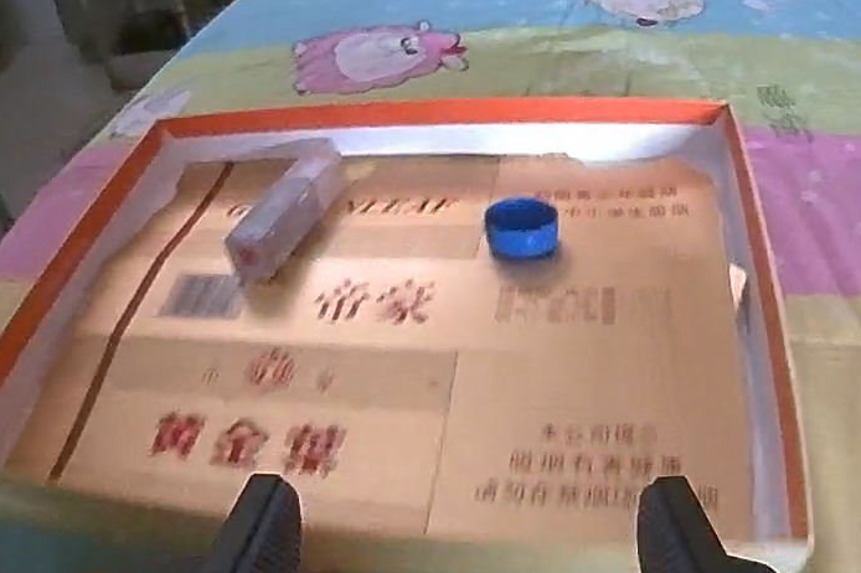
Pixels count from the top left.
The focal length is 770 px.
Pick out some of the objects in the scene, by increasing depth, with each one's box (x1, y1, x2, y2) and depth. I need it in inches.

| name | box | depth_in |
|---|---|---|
| blue bottle cap | [484, 197, 558, 260] | 12.6 |
| small white box | [225, 143, 346, 284] | 13.1 |

